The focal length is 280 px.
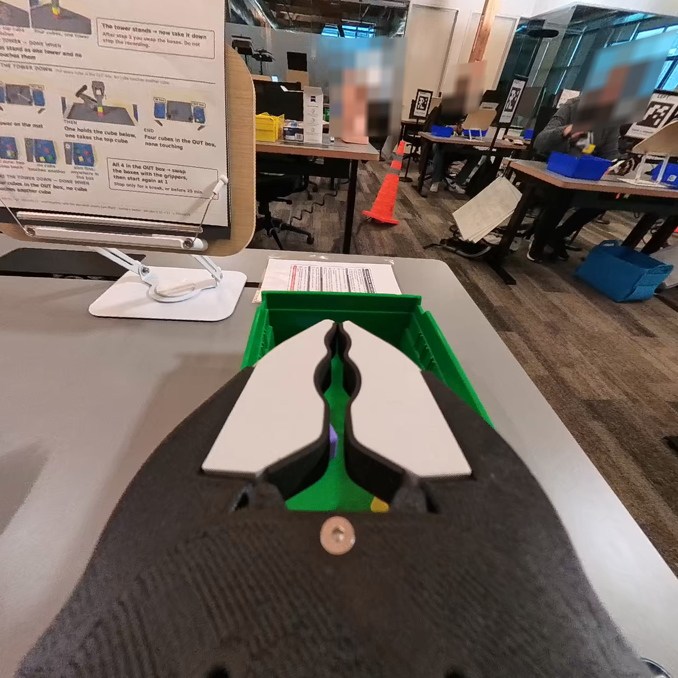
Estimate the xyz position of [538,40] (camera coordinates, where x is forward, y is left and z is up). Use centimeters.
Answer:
(497.6, -348.7, 522.9)

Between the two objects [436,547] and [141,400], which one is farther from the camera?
[141,400]

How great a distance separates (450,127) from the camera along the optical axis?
12.352ft

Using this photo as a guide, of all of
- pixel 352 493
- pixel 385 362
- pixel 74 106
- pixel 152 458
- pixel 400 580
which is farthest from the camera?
pixel 74 106

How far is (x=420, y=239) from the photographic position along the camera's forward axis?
2.755 m

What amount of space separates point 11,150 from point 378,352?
51.0cm

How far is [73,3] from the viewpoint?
1.003ft

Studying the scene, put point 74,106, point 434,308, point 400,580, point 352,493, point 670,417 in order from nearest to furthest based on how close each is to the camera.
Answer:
point 400,580
point 352,493
point 74,106
point 434,308
point 670,417

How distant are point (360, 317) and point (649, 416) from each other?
1696 millimetres

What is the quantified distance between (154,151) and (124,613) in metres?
0.439

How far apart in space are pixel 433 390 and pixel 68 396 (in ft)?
1.431

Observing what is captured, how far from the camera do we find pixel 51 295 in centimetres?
48.5

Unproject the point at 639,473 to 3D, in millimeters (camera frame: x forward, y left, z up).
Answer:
(1085, -1145, -512)

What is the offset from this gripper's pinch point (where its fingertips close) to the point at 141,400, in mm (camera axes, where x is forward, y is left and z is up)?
(198, 238, -82)

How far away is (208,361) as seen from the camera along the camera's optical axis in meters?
0.401

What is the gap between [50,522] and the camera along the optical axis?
24.5 cm

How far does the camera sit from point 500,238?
229.1 cm

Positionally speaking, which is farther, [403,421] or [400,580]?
[403,421]

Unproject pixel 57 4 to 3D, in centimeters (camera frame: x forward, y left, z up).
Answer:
(30.5, 30.3, 35.9)

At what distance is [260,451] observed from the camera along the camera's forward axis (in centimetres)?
6.9

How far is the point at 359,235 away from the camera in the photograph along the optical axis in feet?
8.870

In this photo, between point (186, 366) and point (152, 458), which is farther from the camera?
point (186, 366)

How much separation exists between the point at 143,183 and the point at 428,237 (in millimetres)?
2813

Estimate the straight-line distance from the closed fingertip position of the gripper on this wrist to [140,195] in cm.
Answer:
35.9

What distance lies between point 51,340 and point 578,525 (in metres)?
0.679

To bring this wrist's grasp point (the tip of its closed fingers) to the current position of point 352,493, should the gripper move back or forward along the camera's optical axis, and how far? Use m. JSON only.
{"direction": "forward", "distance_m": 0.135}

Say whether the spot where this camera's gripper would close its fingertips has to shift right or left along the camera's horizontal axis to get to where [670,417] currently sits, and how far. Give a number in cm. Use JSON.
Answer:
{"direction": "right", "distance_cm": 151.8}
